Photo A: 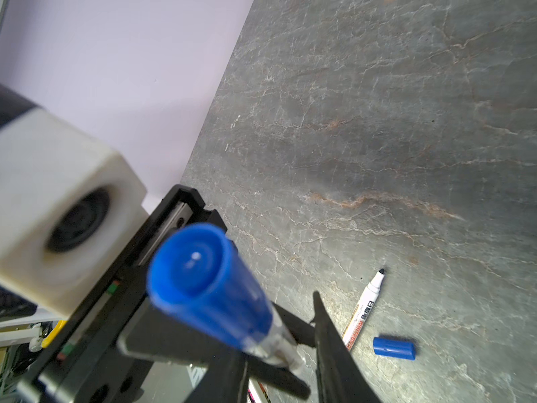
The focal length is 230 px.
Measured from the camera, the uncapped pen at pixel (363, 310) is 23 centimeters away.
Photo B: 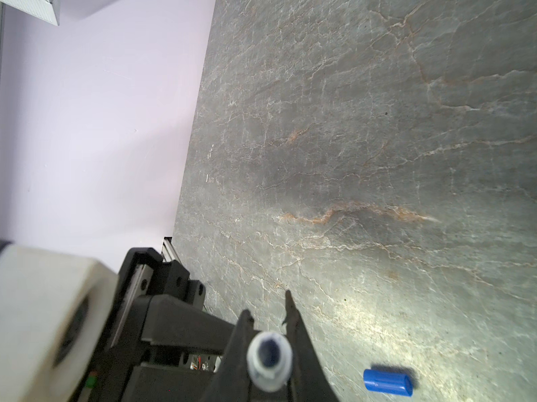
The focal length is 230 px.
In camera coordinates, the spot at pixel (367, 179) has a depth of 22 centimeters.
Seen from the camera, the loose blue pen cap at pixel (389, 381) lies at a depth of 18 centimeters.
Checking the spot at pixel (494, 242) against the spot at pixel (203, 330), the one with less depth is the spot at pixel (203, 330).
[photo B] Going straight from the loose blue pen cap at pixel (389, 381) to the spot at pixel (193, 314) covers 16 centimeters.
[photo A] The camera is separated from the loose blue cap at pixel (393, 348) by 20 centimeters.
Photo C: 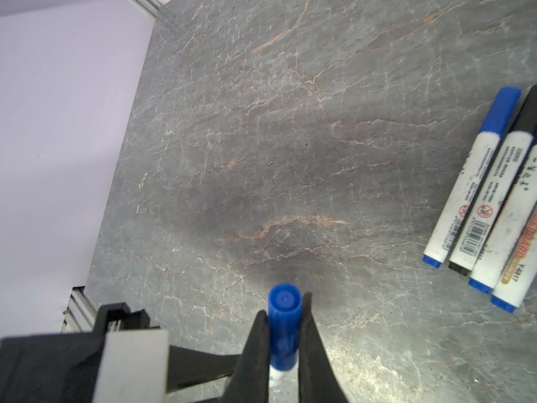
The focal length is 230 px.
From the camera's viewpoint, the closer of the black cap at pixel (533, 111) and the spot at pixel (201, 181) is the black cap at pixel (533, 111).
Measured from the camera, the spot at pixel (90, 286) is 57 centimeters away.
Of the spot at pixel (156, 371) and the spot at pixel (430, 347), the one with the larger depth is the spot at pixel (430, 347).
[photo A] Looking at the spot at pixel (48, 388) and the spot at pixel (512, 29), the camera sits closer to the spot at pixel (48, 388).
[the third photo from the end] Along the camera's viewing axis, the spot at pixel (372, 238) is 24 centimeters out.
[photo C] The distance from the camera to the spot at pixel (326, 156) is 25 centimeters.
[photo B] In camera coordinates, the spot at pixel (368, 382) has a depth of 19 centimeters.
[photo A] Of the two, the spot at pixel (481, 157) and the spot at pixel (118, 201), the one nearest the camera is the spot at pixel (118, 201).
